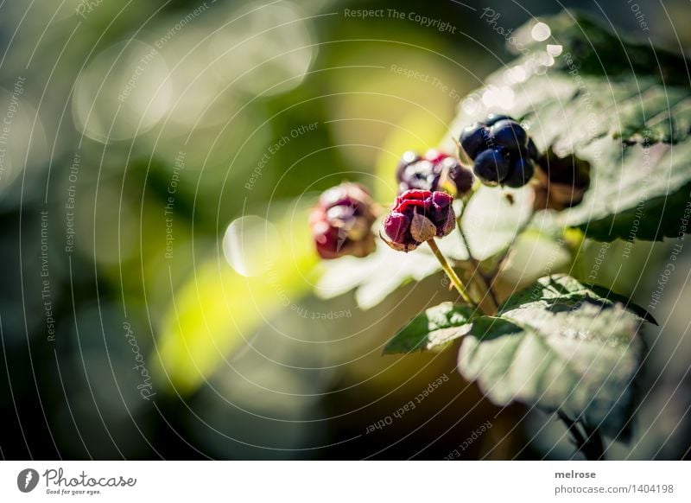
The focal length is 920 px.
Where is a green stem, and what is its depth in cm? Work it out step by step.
Location: (477, 266)
Edges: (463, 203), (494, 313)
Span in pixels = √((494 − 463)² + (313 − 203)²) = 114 px
Physical span ≈ 2.1 cm
Depth = focal length × physical span ÷ span in pixels = 920 × 2.1 ÷ 114 = 16.9 cm
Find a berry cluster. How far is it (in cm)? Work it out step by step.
Location: (433, 173)
Edges: (397, 169), (473, 178)
Span in pixels = √((473 − 397)² + (178 − 169)²) = 77 px
Physical span ≈ 1.4 cm
Depth = focal length × physical span ÷ span in pixels = 920 × 1.4 ÷ 77 = 16.7 cm
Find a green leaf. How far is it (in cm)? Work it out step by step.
Location: (559, 353)
Edges: (469, 333), (637, 371)
Span in pixels = √((637 − 469)² + (371 − 333)²) = 172 px
Physical span ≈ 2.9 cm
Depth = focal length × physical span ÷ span in pixels = 920 × 2.9 ÷ 172 = 15.5 cm
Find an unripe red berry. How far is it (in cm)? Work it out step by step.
Location: (344, 222)
Edges: (337, 257), (350, 182)
Span in pixels = √((350 − 337)² + (257 − 182)²) = 76 px
Physical span ≈ 1.5 cm
Depth = focal length × physical span ÷ span in pixels = 920 × 1.5 ÷ 76 = 18.2 cm
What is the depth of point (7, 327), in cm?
24.3
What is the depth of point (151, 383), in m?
0.236
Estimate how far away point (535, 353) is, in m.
0.157
